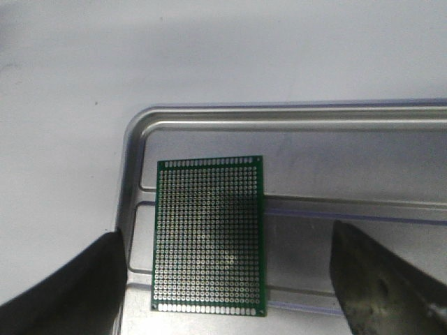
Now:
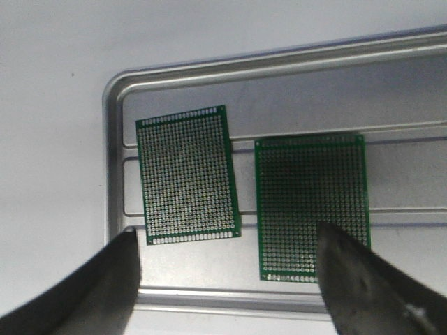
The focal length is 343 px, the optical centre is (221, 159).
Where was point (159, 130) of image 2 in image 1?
[183, 174]
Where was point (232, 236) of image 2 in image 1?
[256, 314]
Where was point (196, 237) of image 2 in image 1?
[211, 309]
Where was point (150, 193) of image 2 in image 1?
[163, 247]
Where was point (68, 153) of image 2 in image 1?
[76, 188]
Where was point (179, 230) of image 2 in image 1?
[191, 297]
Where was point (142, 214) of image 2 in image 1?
[150, 271]
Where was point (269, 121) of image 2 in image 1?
[313, 180]
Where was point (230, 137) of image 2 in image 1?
[265, 193]
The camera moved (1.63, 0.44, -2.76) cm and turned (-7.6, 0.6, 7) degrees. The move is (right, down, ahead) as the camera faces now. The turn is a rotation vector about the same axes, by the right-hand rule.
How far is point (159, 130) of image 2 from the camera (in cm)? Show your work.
In image 1: (183, 174)
Lens distortion: small
Corrected for the turn = (183, 174) rotated by (7.6, -0.6, -7) degrees = (179, 133)
Parallax in x = 179 - 159 = 20 px
Pixels from centre = 179 - 221 = -42 px
Depth = (focal length * move right - pixels from centre * move ahead) / parallax = (343 * 1.63 - (-42) * (-2.76)) / 20 = (559.09 - 115.92) / 20 = 443.17 / 20 = 22.2 cm
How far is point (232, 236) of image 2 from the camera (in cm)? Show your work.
In image 1: (256, 314)
Lens distortion: small
Corrected for the turn = (256, 314) rotated by (7.6, -0.6, -7) degrees = (266, 257)
Parallax in x = 266 - 232 = 34 px
Pixels from centre = 266 - 221 = 45 px
Depth = (focal length * move right - pixels from centre * move ahead) / parallax = (343 * 1.63 - 45 * (-2.76)) / 34 = (559.09 - (-124.2)) / 34 = 683.29 / 34 = 20.1 cm
